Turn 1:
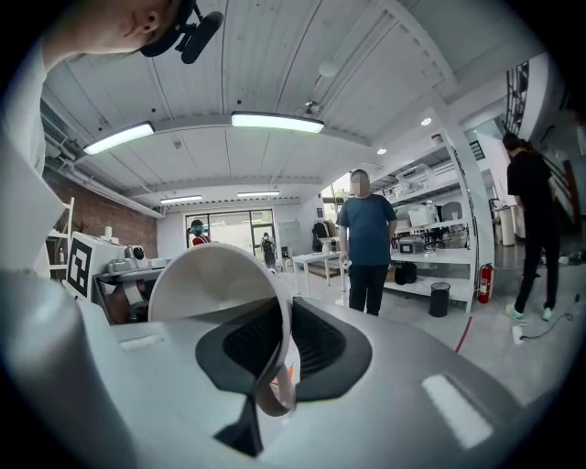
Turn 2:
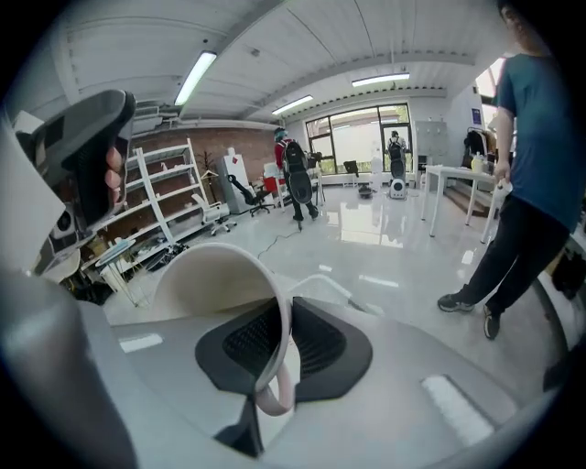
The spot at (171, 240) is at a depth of 2.2 metres.
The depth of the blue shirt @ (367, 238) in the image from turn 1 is 1.2 metres.
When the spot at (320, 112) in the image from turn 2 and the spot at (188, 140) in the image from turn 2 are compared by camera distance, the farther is the spot at (320, 112) in the image from turn 2.
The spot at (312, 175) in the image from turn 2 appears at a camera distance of 2.6 metres.
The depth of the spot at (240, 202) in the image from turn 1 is 5.1 metres.
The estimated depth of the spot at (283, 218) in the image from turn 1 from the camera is 5.4 metres.
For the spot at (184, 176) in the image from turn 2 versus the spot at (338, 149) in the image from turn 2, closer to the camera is the spot at (184, 176) in the image from turn 2.
